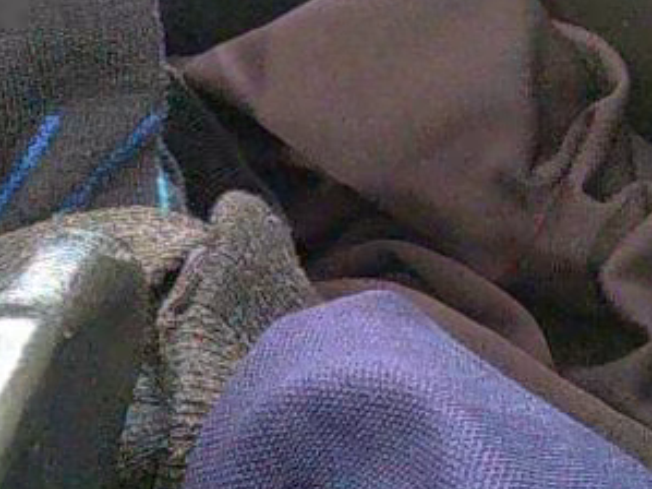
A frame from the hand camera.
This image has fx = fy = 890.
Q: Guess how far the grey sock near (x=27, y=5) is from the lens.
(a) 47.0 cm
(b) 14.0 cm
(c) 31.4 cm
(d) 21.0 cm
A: b
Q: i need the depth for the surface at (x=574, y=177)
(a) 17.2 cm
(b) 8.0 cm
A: a
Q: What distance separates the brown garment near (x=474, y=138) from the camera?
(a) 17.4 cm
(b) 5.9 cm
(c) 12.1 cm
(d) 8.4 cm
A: a
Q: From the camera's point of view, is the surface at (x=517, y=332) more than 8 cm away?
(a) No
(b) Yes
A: b
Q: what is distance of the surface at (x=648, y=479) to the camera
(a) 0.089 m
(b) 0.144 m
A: a
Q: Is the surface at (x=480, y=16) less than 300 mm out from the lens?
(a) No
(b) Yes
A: b
